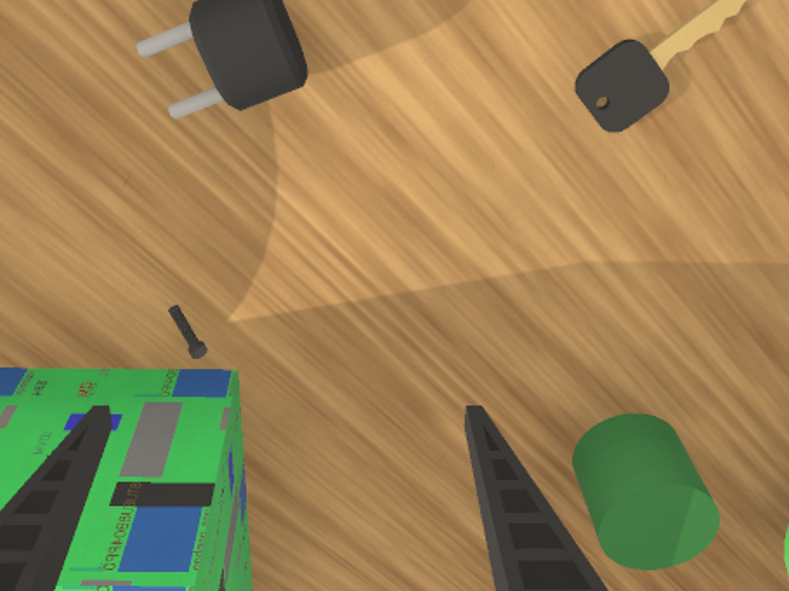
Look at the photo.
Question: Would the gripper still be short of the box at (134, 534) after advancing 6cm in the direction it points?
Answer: No.

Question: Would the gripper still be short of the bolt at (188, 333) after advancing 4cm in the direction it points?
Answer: Yes.

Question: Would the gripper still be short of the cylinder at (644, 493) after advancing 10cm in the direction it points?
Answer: No.

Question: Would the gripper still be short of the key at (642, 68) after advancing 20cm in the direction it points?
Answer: No.

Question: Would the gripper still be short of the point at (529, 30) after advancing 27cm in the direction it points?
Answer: No.

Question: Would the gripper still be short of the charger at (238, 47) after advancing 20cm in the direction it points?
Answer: No.

